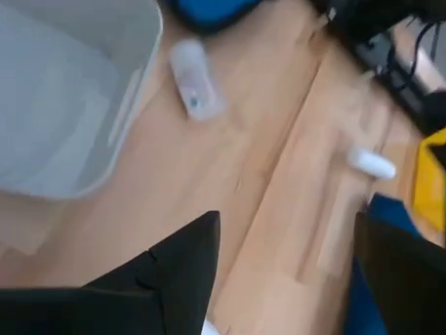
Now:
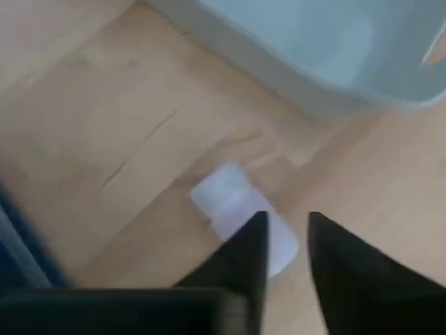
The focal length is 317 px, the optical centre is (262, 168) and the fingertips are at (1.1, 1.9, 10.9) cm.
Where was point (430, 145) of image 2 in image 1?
[162, 190]
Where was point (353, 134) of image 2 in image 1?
[86, 203]
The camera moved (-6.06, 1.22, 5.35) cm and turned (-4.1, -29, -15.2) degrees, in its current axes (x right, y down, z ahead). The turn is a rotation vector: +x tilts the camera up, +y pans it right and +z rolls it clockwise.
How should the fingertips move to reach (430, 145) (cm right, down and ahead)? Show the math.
Same point in image 1: (162, 190)
Lens distortion: small
Without the rotation = (162, 190) rotated by (4.1, 29, 15.2) degrees = (325, 162)
Shift in x = 325 - 430 = -105 px
Pixels from centre = 325 - 262 = 63 px
Depth = (focal length * move right - pixels from centre * move ahead) / shift = (317 * (-6.06) - 63 * 5.35) / (-105) = (-1921.02 - 337.05) / (-105) = -2258.07 / (-105) = 21.5 cm
Right of the camera = (x - centre x) * depth / focal length = (430 - 262) * 21.5 / 317 = 11.4 cm
Down from the camera = (y - centre y) * depth / focal length = (145 - 168) * 21.5 / 317 = -1.6 cm
From the fingertips = (right, down, depth) - fingertips = (11.4, -1.6, 21.5) - (1.1, 1.9, 10.9) = (10.3, -3.5, 10.6) cm
Would closing now pinch that exact spot? no
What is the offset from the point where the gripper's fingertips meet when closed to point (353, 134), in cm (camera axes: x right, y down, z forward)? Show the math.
Same point in image 1: (86, 203)
Lens distortion: small
Without the rotation = (86, 203) rotated by (4.1, 29, 15.2) degrees = (261, 156)
Shift in x = 261 - 353 = -92 px
Pixels from centre = 261 - 262 = -1 px
Depth = (focal length * move right - pixels from centre * move ahead) / shift = (317 * (-6.06) - (-1) * 5.35) / (-92) = (-1921.02 - (-5.35)) / (-92) = -1915.67 / (-92) = 20.8 cm
Right of the camera = (x - centre x) * depth / focal length = (353 - 262) * 20.8 / 317 = 6.0 cm
Down from the camera = (y - centre y) * depth / focal length = (134 - 168) * 20.8 / 317 = -2.2 cm
From the fingertips = (right, down, depth) - fingertips = (6.0, -2.2, 20.8) - (1.1, 1.9, 10.9) = (4.9, -4.1, 9.9) cm
Would closing now pinch that exact spot? no
